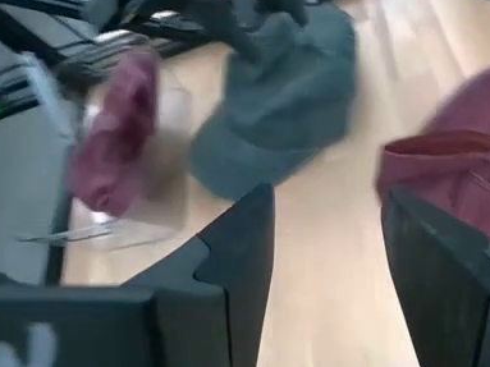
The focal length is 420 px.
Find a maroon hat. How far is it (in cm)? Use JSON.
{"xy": [106, 168], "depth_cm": 44.5}
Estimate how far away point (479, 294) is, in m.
0.065
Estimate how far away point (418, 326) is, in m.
0.089
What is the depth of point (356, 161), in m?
0.493
